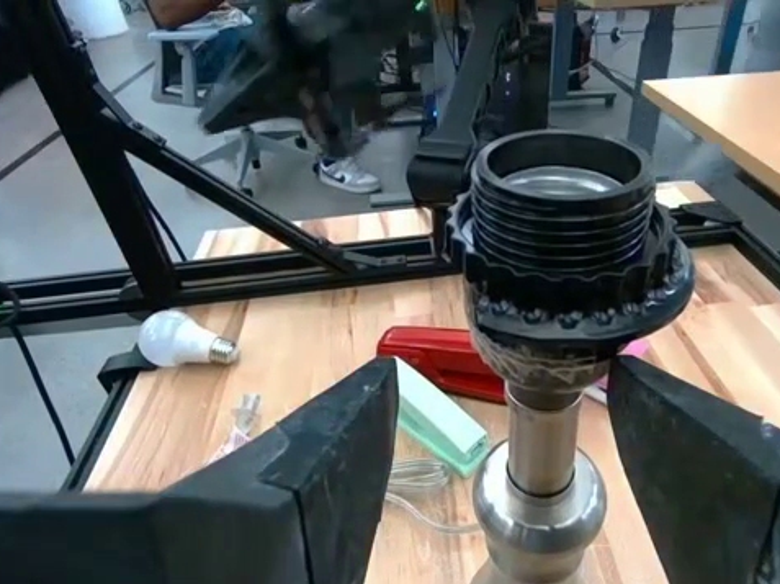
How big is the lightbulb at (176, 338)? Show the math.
Real span ~ 8.0 cm
Endpoints: (138, 338), (223, 338)
Span in pixels = 223 - 138 = 85 px
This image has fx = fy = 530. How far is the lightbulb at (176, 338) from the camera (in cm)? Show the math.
Depth = focal length * real span / span in pixels = 530 * 8.0 / 85 = 49.9 cm
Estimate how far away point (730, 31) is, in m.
2.821
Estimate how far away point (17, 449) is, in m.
1.352
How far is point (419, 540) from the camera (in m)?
0.387
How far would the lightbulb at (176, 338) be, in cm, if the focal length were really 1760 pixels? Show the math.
Depth = focal length * real span / span in pixels = 1760 * 8.0 / 85 = 165.6 cm
